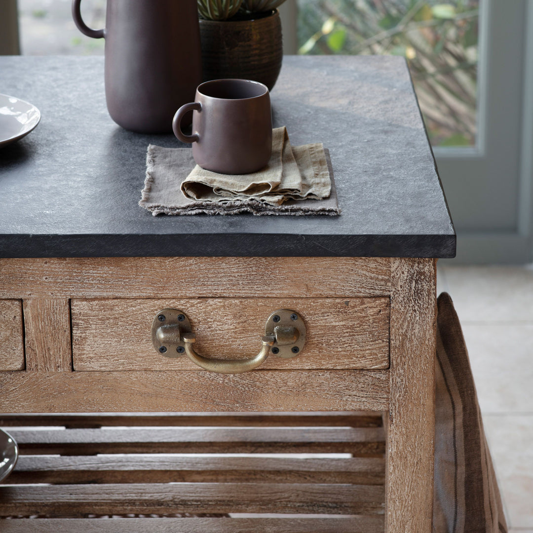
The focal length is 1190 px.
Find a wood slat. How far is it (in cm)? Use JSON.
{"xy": [195, 471], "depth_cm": 150.8}
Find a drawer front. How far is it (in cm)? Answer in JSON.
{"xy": [231, 331], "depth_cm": 115.0}
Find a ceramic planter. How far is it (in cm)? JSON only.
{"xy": [242, 48], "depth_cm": 136.9}
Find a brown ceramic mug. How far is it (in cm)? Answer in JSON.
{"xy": [228, 126], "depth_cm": 115.8}
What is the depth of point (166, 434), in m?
1.580
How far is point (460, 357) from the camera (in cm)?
130.4
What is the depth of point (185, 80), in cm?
130.0
